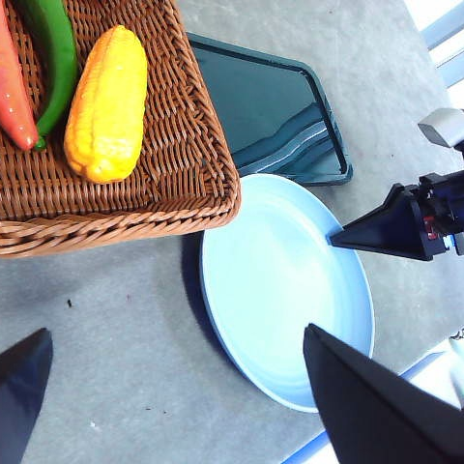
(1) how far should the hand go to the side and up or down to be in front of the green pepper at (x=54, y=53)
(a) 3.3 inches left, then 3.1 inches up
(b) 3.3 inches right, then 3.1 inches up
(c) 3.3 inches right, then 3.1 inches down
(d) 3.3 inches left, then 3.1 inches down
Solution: (a) 3.3 inches left, then 3.1 inches up
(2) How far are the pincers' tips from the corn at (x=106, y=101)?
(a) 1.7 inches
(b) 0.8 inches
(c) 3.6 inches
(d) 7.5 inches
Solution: (d) 7.5 inches
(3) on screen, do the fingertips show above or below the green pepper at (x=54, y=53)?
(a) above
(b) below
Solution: (b) below
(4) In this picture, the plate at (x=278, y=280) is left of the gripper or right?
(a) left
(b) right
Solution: (b) right
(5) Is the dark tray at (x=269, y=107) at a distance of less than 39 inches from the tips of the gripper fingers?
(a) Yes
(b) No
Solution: (a) Yes
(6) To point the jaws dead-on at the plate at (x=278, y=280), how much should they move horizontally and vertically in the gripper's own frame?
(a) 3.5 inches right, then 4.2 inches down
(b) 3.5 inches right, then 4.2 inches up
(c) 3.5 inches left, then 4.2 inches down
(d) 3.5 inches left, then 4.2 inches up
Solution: (a) 3.5 inches right, then 4.2 inches down
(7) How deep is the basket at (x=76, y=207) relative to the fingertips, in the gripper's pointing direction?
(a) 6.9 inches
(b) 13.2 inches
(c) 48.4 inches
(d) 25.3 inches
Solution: (a) 6.9 inches
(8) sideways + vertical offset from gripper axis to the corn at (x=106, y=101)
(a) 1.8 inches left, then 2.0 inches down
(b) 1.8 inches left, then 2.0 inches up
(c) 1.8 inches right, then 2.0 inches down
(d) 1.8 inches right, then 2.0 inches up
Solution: (b) 1.8 inches left, then 2.0 inches up
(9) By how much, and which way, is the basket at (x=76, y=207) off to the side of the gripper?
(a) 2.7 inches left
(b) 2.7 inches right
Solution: (a) 2.7 inches left
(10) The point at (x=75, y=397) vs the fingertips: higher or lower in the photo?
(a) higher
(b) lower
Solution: (b) lower
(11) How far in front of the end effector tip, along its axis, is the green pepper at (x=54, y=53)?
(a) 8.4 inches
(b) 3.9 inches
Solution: (a) 8.4 inches
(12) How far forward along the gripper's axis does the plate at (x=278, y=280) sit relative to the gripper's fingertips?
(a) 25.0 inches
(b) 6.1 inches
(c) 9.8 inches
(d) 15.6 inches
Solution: (c) 9.8 inches
